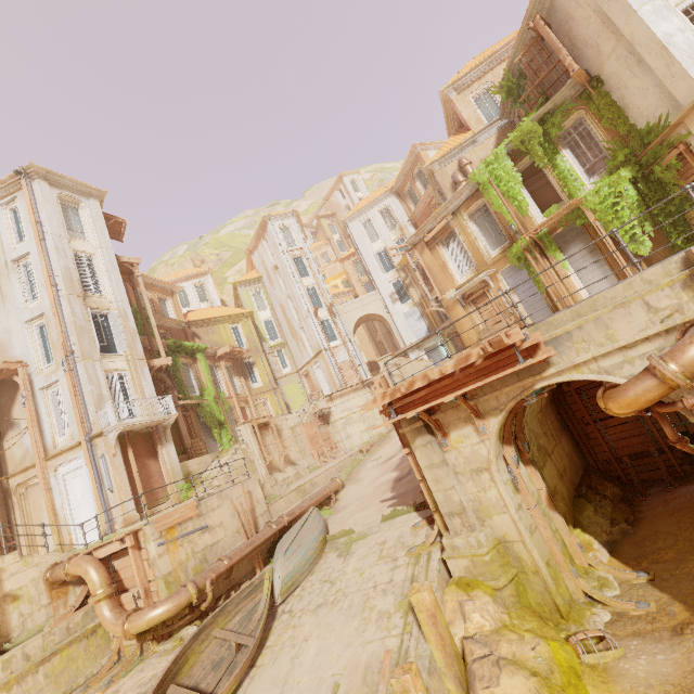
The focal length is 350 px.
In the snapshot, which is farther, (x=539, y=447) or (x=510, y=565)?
(x=539, y=447)

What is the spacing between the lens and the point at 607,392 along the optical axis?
678cm

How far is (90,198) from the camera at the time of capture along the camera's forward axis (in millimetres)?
22328

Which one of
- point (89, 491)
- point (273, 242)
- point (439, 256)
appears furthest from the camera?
point (273, 242)

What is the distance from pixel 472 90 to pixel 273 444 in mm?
26376

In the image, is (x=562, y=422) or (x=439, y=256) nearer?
(x=562, y=422)

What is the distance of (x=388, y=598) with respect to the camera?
28.8ft

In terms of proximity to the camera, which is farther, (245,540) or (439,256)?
(439,256)

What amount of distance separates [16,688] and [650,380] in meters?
16.2

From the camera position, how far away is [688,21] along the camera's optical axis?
38.1ft

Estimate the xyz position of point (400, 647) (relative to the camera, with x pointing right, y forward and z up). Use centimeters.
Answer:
(111, 720, -624)

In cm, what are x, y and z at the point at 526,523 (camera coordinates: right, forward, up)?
(448, 867, -440)

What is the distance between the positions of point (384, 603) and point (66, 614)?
10031 millimetres

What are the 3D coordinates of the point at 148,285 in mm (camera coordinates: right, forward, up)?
(-17391, 30328, 5355)

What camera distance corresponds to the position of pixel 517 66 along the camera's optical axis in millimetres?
17641

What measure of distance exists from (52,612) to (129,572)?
259 cm

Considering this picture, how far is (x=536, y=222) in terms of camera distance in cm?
1719

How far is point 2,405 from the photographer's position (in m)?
17.8

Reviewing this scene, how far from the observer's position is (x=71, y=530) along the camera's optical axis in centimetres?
1594

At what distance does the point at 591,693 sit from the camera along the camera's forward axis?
622 centimetres

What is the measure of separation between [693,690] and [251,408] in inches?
1171

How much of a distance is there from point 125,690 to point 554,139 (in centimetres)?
2452

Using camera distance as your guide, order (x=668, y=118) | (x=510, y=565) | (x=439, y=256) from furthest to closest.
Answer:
(x=439, y=256) > (x=668, y=118) > (x=510, y=565)
